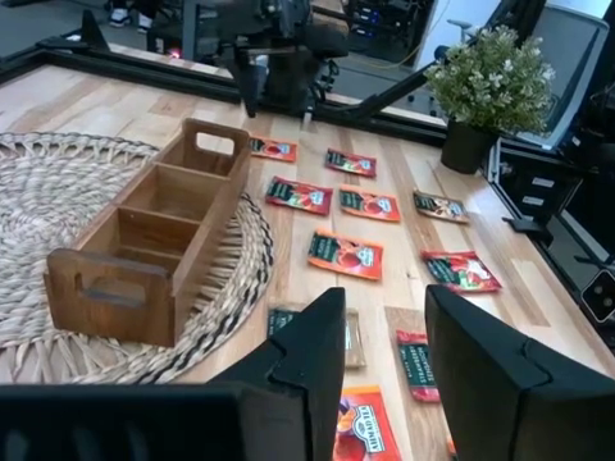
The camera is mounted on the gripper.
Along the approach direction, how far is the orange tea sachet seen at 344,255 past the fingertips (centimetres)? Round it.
29 cm
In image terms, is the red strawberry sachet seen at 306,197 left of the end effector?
yes
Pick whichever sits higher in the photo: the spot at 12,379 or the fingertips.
the fingertips
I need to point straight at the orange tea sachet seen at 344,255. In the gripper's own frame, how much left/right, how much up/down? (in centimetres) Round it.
left: 2 cm, then down: 11 cm
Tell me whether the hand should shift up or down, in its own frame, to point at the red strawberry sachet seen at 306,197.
down
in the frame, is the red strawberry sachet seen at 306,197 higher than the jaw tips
yes
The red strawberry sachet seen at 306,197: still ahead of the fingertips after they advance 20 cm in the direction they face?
yes
